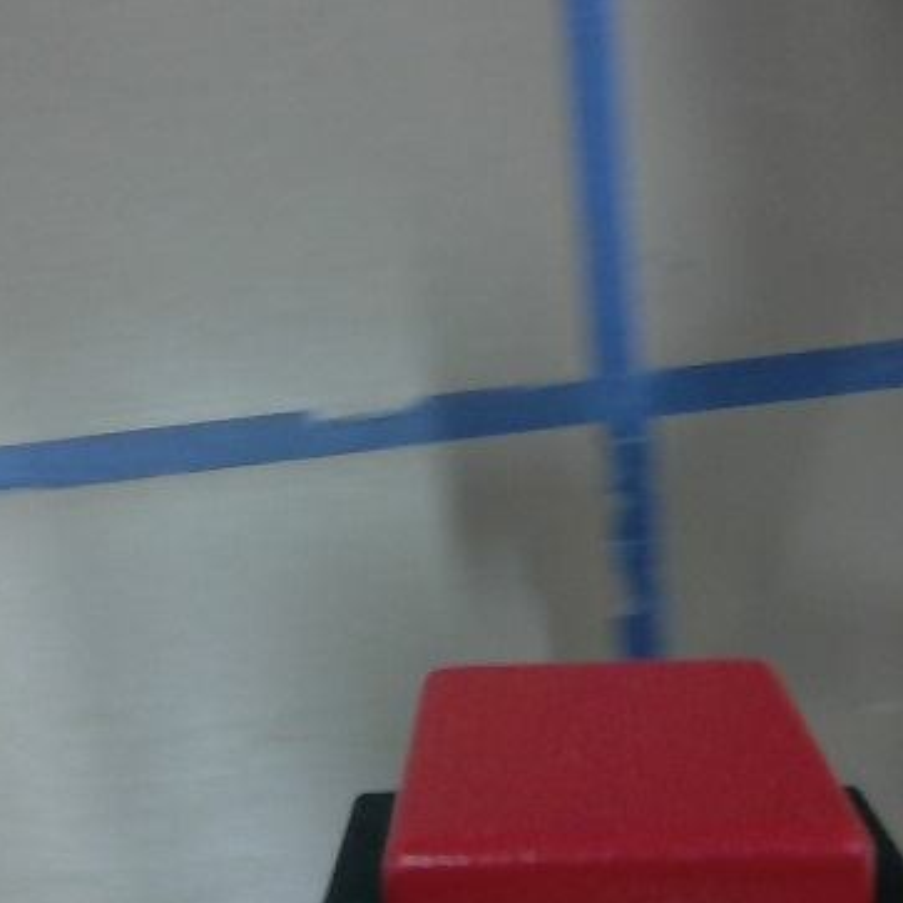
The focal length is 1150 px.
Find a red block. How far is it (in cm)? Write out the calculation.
Position in the image: (633, 852)
Edges: (389, 847), (871, 847)
Size in pixels = 871 - 389 = 482 px
Actual size ~ 5.0 cm
Distance from the camera = focal length * actual size / size in pixels = 1150 * 5.0 / 482 = 11.9 cm
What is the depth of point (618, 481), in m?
0.26
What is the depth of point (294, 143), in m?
0.25
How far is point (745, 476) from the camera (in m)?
0.26
